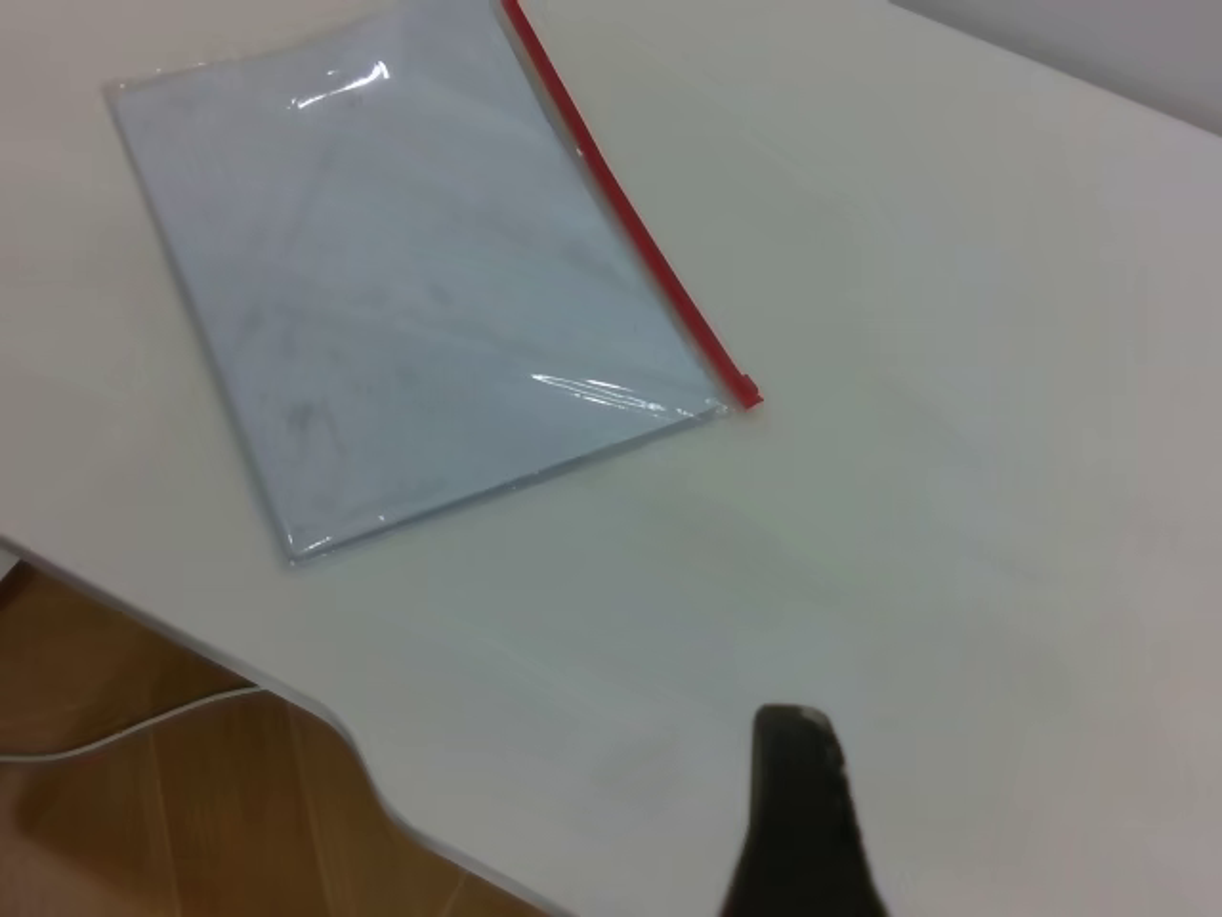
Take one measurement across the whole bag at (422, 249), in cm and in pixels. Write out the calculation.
Actual size ≈ 22.2 cm
Endpoints: (201, 337), (591, 183)
Apparent size = √((591 − 201)² + (337 − 183)²) = 419 px
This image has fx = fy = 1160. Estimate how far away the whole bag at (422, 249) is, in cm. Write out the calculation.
Depth = focal length × actual size ÷ apparent size = 1160 × 22.2 ÷ 419 = 61.5 cm
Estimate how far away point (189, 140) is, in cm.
62.1
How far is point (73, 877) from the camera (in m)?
1.19
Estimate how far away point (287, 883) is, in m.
1.20
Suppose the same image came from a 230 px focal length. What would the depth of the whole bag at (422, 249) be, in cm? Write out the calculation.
Depth = focal length × actual size ÷ apparent size = 230 × 22.2 ÷ 419 = 12.2 cm
